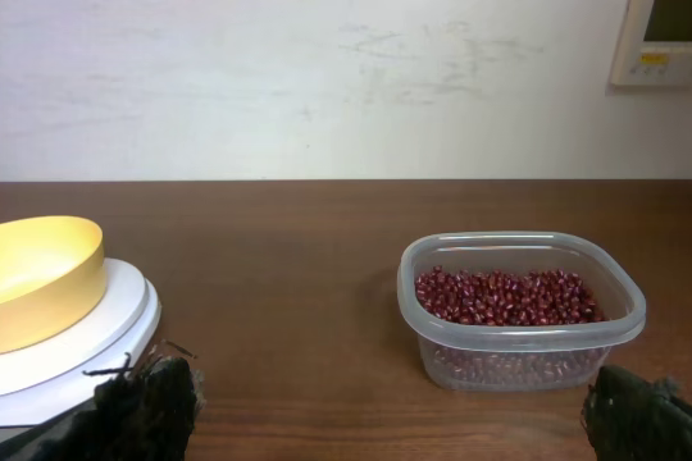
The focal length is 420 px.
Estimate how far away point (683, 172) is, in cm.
64.0
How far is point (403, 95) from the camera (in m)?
0.563
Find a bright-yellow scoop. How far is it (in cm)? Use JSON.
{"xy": [33, 309], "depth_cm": 25.8}
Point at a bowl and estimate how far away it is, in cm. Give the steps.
Location: (478, 357)
Opposite edges: (401, 311), (645, 311)
Size in pixels = 645 − 401 = 244 px
Physical size ≈ 15.3 cm
Distance = focal length × physical size / size in pixels = 420 × 15.3 / 244 = 26.3 cm
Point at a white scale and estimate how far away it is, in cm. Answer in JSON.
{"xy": [42, 384], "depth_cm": 26.5}
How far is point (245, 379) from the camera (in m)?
0.302
